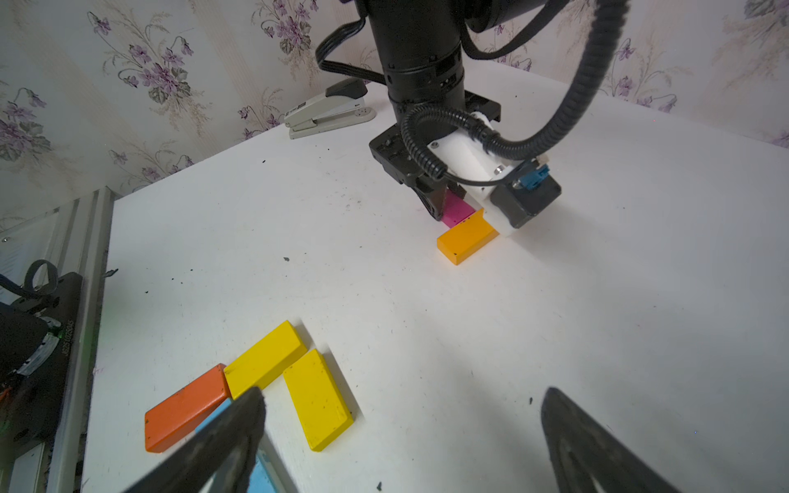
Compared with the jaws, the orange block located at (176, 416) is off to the left.
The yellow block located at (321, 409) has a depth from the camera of 198 mm.
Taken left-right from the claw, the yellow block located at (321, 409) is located 54 mm to the left.
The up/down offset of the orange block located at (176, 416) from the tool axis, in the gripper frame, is 116 mm down.
